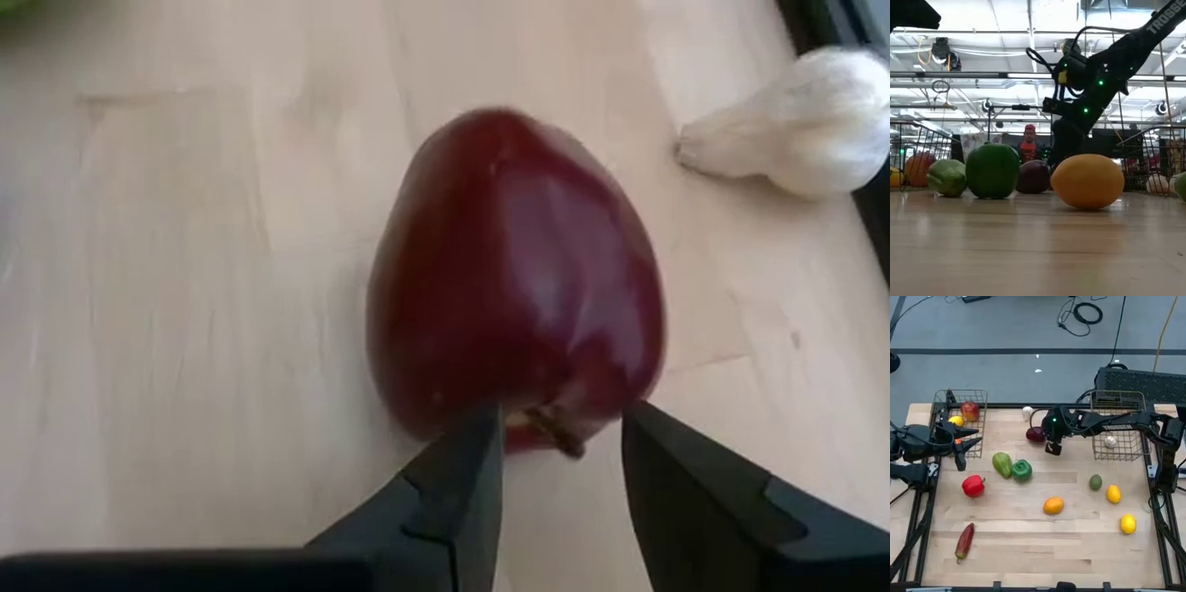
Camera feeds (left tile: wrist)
Q1. from the fingertips, is the dark apple located at 518,298 under 4 centimetres away
Write 1 for yes and 0 for no.
A1. 1

